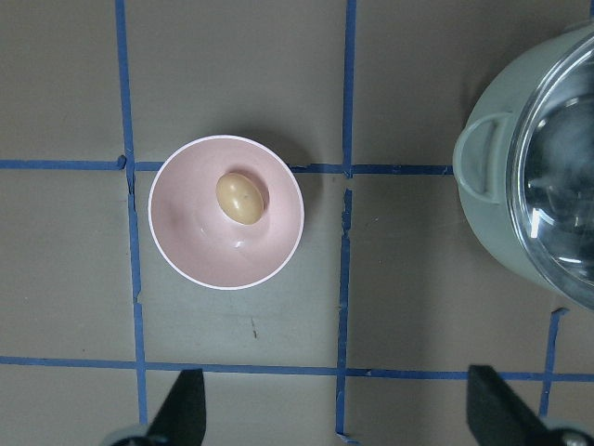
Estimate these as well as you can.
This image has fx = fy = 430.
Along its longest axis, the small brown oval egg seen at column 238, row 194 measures 2.3 inches.
